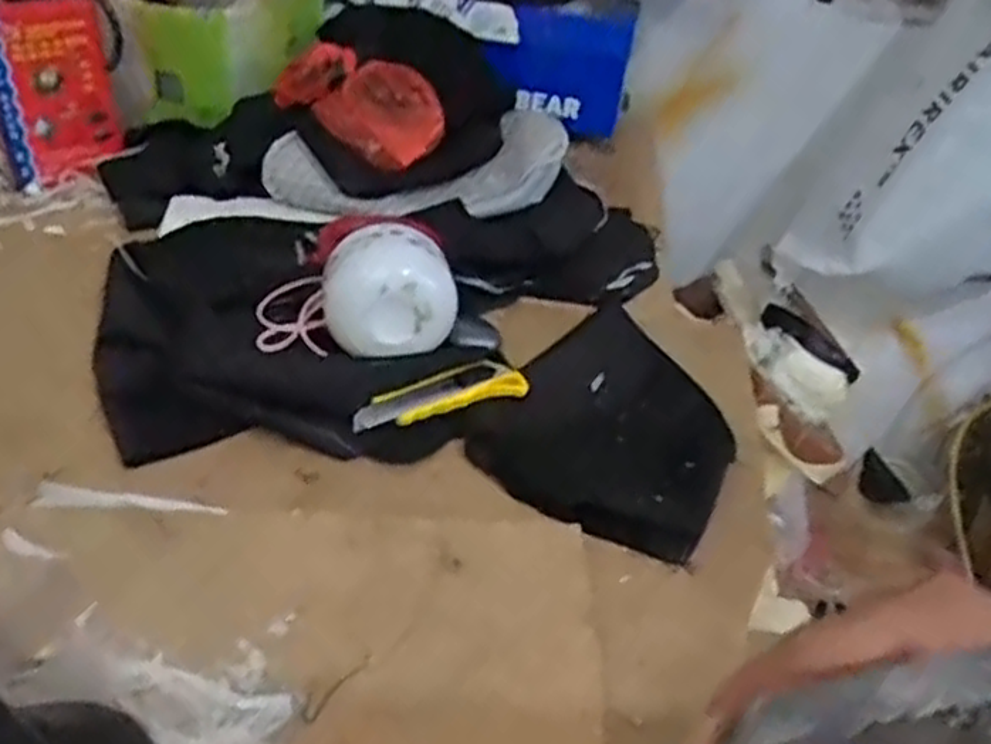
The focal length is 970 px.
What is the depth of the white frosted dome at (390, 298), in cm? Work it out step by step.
Opposite edges: (322, 291), (457, 291)
Physical span ≈ 11.3 cm
Span in pixels = 457 - 322 = 135 px
Distance from the camera = focal length * physical span / span in pixels = 970 * 11.3 / 135 = 81.2 cm
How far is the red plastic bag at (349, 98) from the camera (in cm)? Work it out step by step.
Opposite edges: (298, 56), (437, 145)
Physical span ≈ 17.1 cm
Span in pixels = sqrt((437 - 298)^2 + (145 - 56)^2) = 165 px
Distance from the camera = focal length * physical span / span in pixels = 970 * 17.1 / 165 = 100.5 cm
